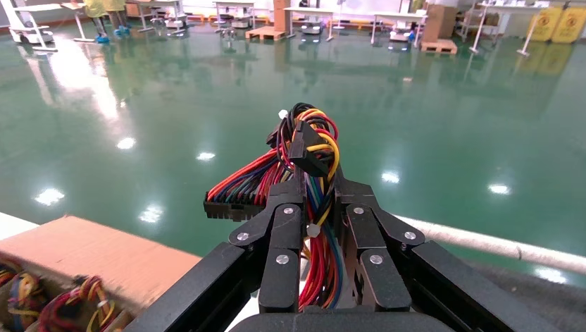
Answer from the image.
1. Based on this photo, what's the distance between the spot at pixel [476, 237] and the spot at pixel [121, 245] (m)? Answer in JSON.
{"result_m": 0.616}
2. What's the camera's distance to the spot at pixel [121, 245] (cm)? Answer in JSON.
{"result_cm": 54.1}
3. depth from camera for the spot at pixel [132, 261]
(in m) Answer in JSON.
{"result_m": 0.501}
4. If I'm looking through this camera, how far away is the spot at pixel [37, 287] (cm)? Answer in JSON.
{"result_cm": 44.2}
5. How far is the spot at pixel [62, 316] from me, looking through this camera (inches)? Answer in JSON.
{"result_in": 16.3}
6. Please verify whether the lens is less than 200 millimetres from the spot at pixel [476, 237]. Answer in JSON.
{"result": false}
